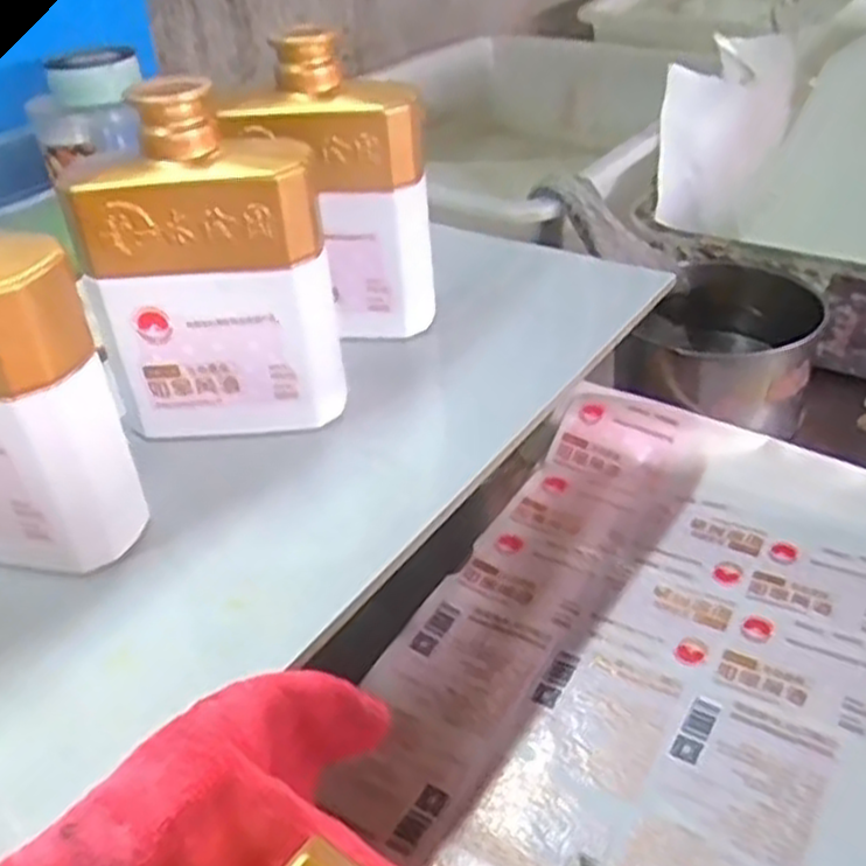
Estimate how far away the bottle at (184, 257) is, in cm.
43.9
